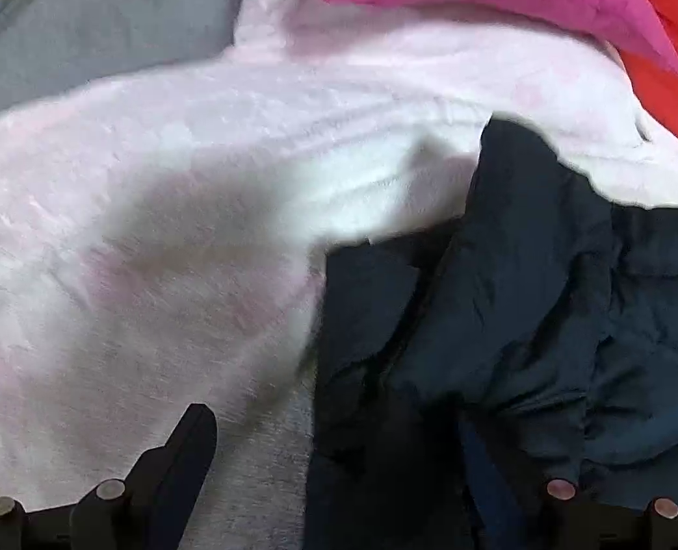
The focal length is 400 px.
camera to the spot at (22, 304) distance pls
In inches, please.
5.6 in
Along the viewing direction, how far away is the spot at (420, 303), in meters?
0.130 m
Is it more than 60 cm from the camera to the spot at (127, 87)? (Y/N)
N
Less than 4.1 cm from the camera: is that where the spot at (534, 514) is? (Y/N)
N
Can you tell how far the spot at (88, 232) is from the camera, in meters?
0.170 m
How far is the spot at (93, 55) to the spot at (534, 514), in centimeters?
35.7 cm
